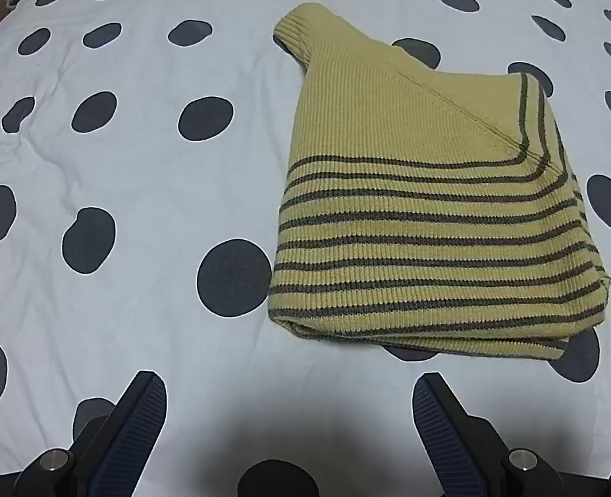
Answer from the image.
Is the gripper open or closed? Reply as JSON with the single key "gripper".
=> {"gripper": "open"}
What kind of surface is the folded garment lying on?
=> White fabric with dark spots
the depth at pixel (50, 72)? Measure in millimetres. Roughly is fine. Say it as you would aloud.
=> four hundred forty-eight millimetres
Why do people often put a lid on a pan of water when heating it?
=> A lid traps heat and steam, so the water boils faster.
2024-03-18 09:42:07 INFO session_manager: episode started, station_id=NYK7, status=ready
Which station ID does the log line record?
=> NYK7
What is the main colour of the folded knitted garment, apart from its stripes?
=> Mustard yellow
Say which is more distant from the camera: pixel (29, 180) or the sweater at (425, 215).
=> pixel (29, 180)
